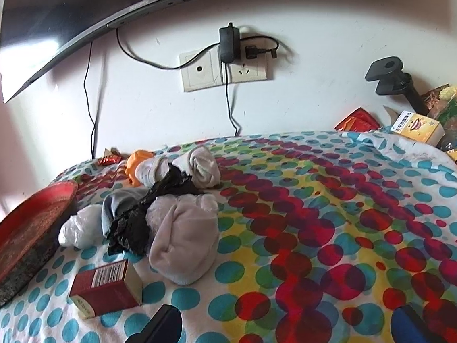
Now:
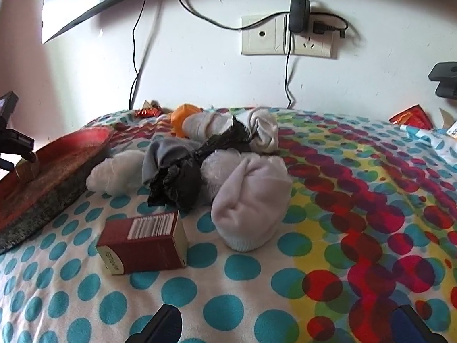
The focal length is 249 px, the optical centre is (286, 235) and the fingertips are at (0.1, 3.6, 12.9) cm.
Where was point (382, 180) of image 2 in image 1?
[316, 195]
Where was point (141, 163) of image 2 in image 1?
[100, 216]
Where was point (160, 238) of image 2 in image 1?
[115, 284]
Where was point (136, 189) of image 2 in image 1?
[101, 239]
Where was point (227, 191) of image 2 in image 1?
[159, 236]
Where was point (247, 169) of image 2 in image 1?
[174, 215]
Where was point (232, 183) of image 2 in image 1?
[163, 229]
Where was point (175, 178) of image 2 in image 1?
[124, 229]
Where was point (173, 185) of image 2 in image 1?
[123, 235]
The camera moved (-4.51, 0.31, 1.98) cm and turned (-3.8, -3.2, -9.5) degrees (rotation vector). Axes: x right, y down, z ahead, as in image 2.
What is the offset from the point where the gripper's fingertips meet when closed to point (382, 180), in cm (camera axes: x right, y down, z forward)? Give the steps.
Same point in image 1: (316, 195)
Lens distortion: too large to triangulate
Depth by eye ≈ 24.9 cm
Right of the camera ≈ 10.3 cm
Down from the camera ≈ -5.8 cm
Offset = (right, down, depth) - fingertips = (10.3, -5.8, 24.9) - (0.1, 3.6, 12.9) = (10.2, -9.4, 12.0) cm
If I closed now, would that point be between the fingertips? no
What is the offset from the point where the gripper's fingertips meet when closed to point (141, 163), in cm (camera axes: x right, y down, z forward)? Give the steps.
Same point in image 1: (100, 216)
Lens distortion: too large to triangulate
Depth by eye ≈ 22.3 cm
Right of the camera ≈ -15.3 cm
Down from the camera ≈ -7.6 cm
Offset = (right, down, depth) - fingertips = (-15.3, -7.6, 22.3) - (0.1, 3.6, 12.9) = (-15.4, -11.2, 9.4) cm
If I closed now, would that point be between the fingertips? no
